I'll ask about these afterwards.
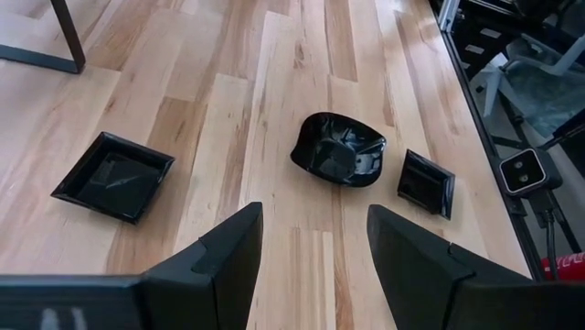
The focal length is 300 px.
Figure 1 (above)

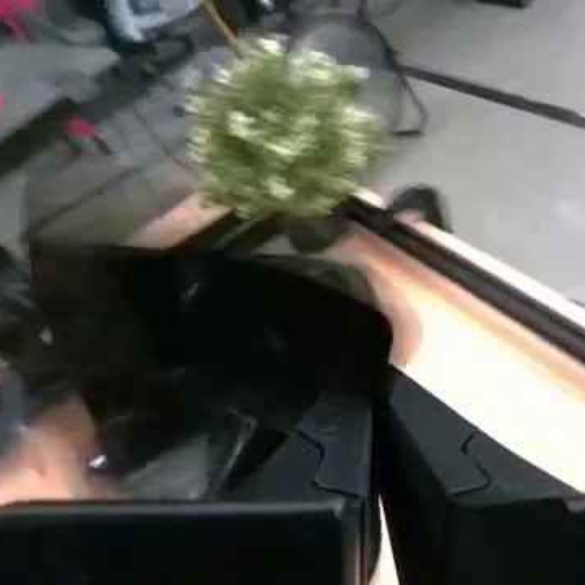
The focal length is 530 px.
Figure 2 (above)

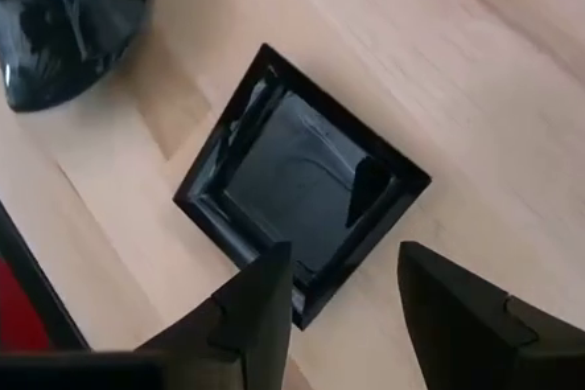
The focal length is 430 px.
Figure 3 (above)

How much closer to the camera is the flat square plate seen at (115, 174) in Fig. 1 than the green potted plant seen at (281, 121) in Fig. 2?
21.3 centimetres.
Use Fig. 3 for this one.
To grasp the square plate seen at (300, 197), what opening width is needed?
6.6 centimetres.
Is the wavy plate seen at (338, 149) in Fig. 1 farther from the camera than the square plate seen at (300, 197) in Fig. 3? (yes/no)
Yes.
